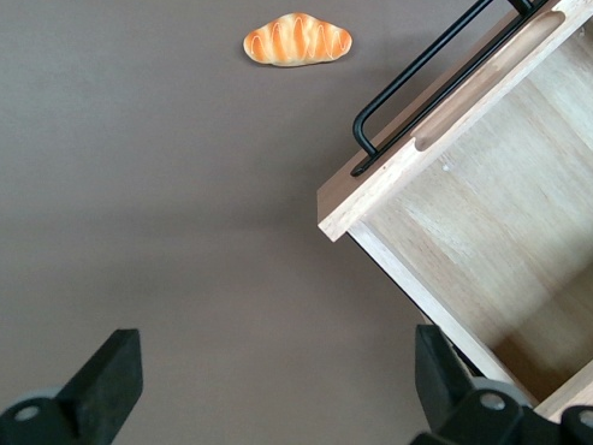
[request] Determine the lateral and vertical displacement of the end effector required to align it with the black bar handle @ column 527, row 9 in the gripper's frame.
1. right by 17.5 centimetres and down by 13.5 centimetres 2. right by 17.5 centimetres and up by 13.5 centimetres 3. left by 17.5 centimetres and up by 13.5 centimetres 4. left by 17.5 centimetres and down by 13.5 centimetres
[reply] 2. right by 17.5 centimetres and up by 13.5 centimetres
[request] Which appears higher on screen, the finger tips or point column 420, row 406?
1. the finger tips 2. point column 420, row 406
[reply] 1. the finger tips
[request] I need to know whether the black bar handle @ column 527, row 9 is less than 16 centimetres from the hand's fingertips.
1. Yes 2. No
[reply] 2. No
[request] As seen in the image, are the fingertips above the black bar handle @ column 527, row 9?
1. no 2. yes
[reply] 1. no
